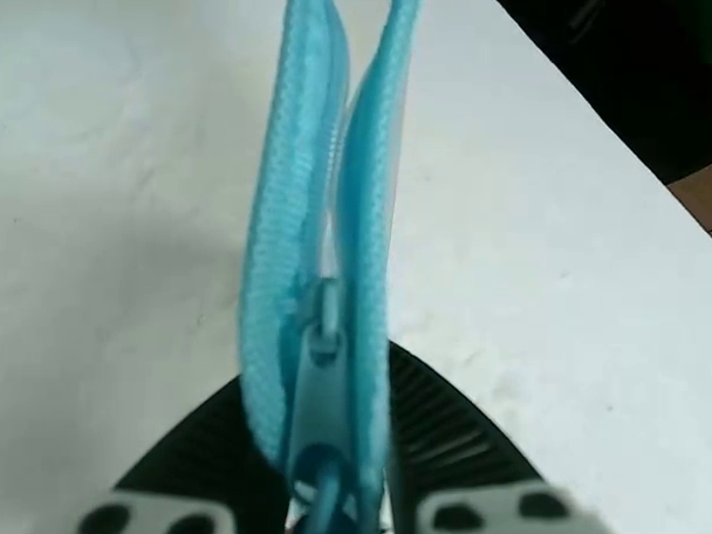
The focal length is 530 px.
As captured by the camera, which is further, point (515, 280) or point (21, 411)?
point (515, 280)

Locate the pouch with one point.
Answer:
(326,164)

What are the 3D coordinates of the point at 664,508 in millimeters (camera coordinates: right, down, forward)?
(177, 139, 297)

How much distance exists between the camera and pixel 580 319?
325 millimetres

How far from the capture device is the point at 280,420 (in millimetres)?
103

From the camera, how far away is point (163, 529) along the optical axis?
7.6cm

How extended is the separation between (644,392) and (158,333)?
0.927ft

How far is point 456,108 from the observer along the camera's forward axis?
0.355m

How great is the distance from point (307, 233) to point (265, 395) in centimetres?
3.5

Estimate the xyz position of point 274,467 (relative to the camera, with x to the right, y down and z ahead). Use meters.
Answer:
(-0.015, 0.036, 0.096)

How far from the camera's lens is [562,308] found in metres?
0.323

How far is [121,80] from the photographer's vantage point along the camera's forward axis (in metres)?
0.294

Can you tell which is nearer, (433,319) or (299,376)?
(299,376)

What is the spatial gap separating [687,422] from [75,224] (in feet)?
1.200

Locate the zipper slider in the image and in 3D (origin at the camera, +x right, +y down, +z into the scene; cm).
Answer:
[326,328], at (-0.6, 1.3, 10.9)

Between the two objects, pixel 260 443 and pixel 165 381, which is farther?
pixel 165 381

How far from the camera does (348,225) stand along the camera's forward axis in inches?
4.54

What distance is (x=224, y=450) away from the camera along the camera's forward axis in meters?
0.096

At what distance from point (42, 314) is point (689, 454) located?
1.187 ft
